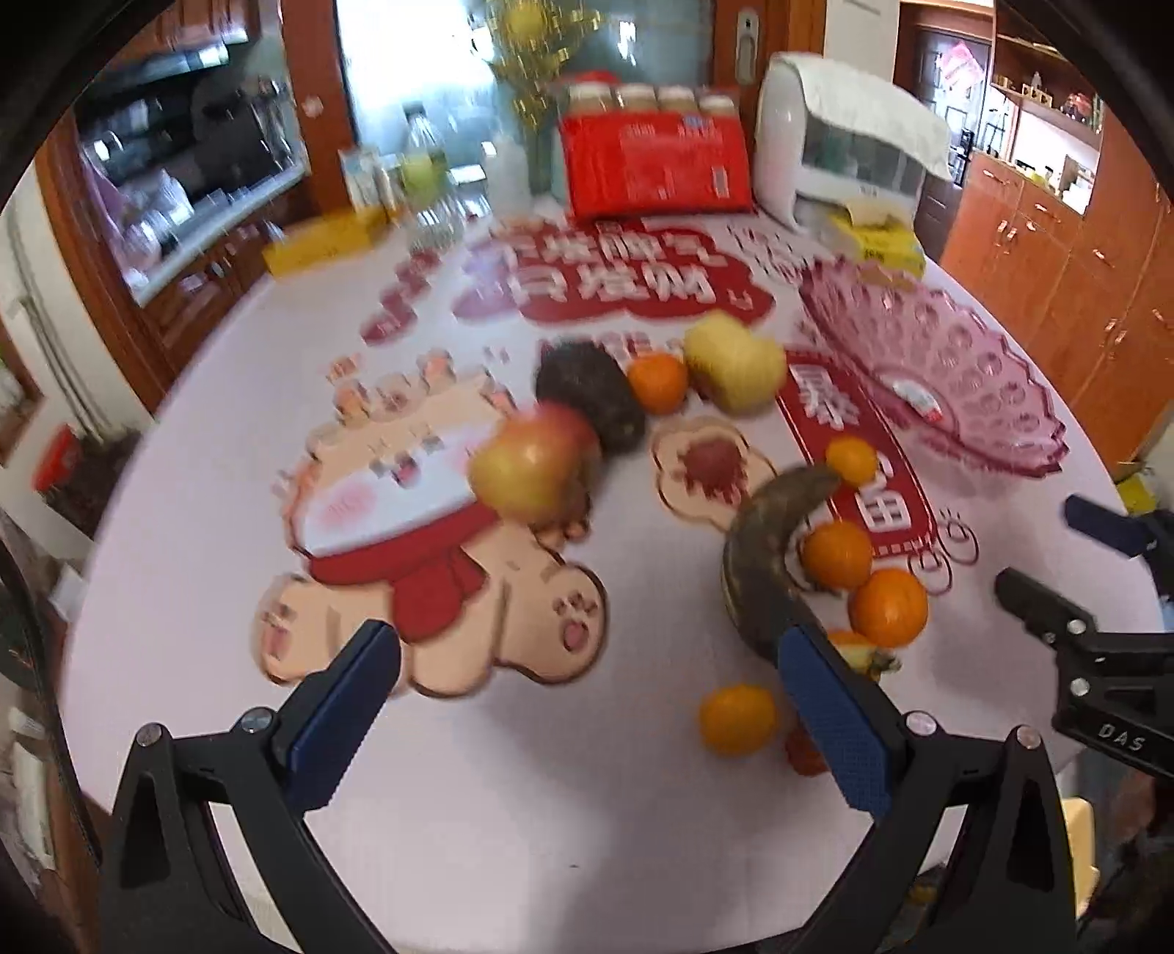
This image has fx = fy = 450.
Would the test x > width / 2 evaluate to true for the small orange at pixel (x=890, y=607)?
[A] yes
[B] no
[A]

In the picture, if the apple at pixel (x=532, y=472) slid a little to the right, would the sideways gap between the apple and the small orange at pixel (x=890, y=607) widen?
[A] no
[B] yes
[A]

